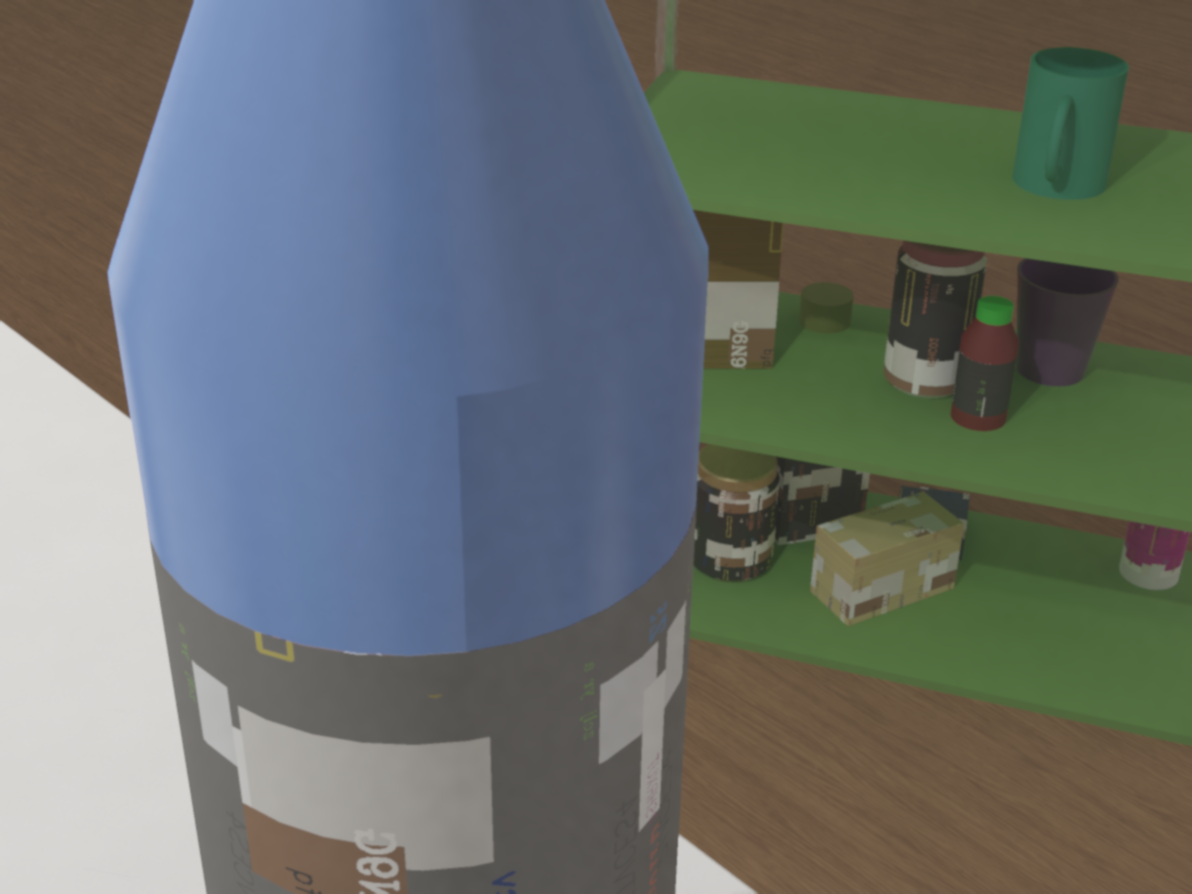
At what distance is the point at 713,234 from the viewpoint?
4.821 feet

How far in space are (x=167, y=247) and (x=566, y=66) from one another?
5.0cm

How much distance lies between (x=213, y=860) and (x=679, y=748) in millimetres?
70

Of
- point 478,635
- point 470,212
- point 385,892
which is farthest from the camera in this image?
point 385,892

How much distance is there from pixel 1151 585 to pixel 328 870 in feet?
4.983

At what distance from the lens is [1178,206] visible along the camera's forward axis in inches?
52.51

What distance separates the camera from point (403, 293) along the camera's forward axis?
179 mm

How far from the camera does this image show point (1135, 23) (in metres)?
3.168

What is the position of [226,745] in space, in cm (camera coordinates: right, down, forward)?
(-4.9, 4.0, 22.0)

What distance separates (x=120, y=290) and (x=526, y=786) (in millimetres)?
81

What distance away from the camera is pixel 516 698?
8.14 inches

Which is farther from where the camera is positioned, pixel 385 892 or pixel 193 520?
pixel 385 892

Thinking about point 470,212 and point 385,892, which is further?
point 385,892

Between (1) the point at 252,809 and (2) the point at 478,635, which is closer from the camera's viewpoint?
(2) the point at 478,635

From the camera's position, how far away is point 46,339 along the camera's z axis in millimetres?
2051

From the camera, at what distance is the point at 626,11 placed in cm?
319.2

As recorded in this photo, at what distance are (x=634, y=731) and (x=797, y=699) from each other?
1296 millimetres

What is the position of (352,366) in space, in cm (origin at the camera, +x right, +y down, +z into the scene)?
(-2.7, -0.9, 18.0)

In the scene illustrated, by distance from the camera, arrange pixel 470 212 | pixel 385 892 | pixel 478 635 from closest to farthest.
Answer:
pixel 470 212, pixel 478 635, pixel 385 892

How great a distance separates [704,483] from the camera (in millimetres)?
1585

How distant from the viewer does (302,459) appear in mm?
186

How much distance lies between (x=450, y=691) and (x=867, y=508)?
5.139ft

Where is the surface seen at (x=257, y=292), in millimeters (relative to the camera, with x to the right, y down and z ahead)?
(-37, -17, 182)
